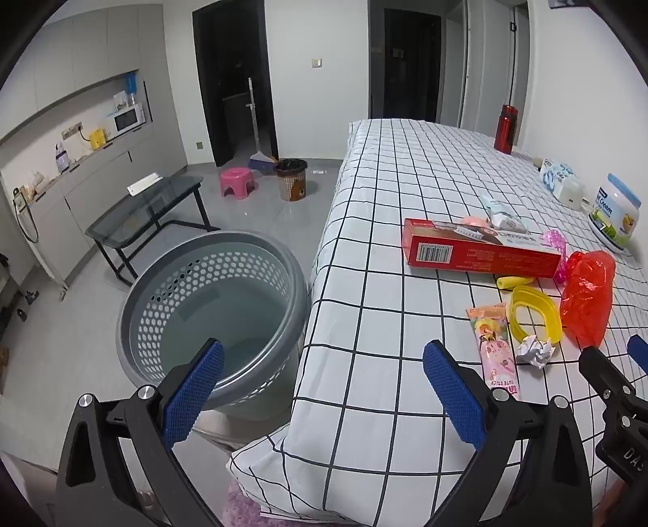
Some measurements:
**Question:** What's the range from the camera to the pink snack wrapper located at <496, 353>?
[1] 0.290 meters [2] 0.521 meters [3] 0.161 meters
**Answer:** [3] 0.161 meters

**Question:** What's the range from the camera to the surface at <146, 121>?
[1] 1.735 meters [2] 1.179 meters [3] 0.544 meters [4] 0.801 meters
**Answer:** [1] 1.735 meters

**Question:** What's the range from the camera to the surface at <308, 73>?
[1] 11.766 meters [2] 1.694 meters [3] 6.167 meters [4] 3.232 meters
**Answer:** [2] 1.694 meters

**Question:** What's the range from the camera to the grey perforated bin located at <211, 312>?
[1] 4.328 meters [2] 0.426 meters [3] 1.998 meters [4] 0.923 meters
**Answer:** [2] 0.426 meters

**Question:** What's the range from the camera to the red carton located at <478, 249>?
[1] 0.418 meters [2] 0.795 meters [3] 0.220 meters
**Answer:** [3] 0.220 meters

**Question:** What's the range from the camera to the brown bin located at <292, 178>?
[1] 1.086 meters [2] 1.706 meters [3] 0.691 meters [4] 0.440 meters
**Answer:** [2] 1.706 meters

